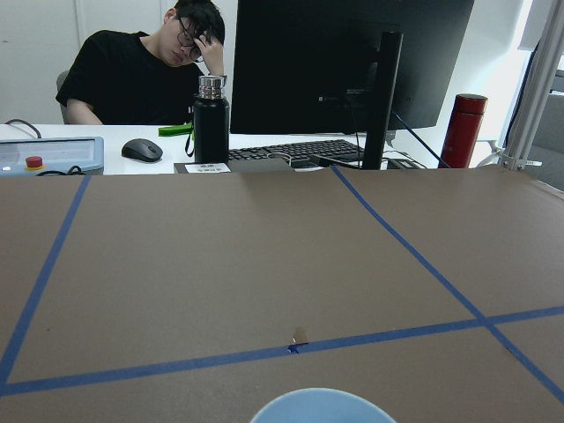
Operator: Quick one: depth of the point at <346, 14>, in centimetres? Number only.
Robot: 73.8
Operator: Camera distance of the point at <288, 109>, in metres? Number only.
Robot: 0.784
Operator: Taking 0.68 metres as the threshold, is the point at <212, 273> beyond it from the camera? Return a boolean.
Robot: false
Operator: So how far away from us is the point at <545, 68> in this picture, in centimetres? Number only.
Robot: 71.2
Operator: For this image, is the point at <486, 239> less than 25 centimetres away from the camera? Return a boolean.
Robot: false
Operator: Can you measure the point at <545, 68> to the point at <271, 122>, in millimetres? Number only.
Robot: 496
